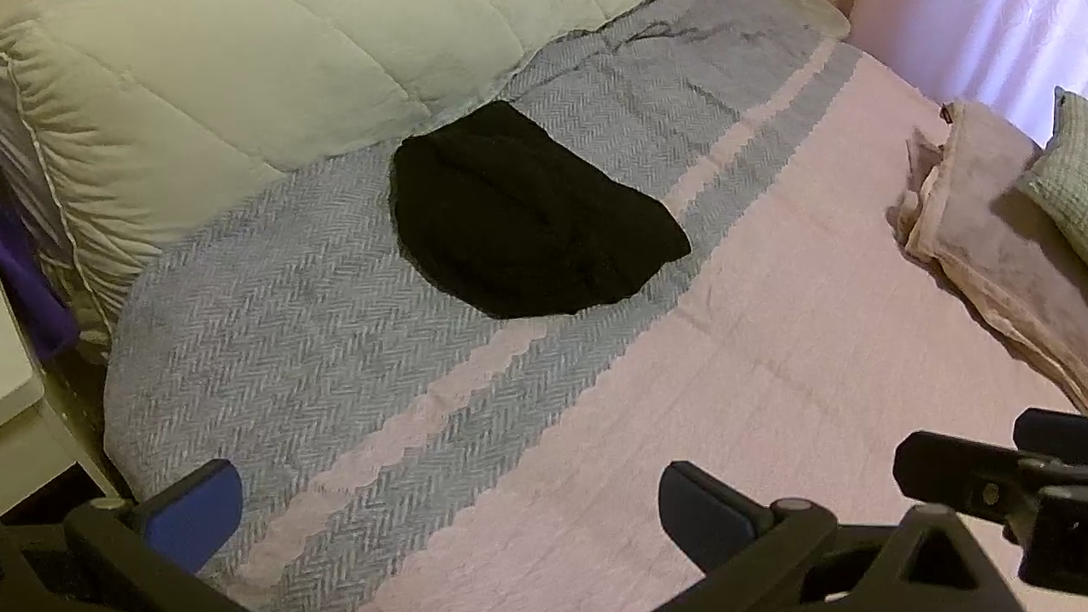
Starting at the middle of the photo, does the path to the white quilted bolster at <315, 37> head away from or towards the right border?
away from
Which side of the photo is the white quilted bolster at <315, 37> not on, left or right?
right
